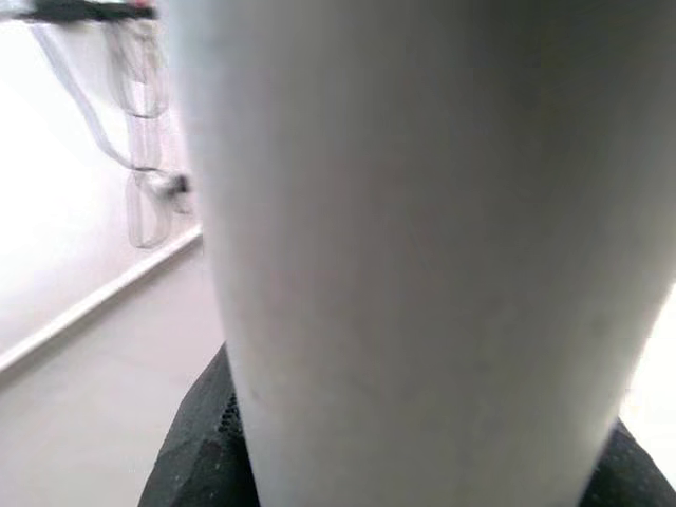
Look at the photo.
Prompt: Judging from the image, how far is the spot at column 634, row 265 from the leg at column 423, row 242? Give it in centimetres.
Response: ~4.9cm

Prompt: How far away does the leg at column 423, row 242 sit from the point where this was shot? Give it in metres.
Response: ~0.080m

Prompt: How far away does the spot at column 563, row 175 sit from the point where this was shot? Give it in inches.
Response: ~3.2in

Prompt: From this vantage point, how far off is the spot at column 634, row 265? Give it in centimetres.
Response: ~9.1cm

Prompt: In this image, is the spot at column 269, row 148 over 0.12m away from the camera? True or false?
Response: false

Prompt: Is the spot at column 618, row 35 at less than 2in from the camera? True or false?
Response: false

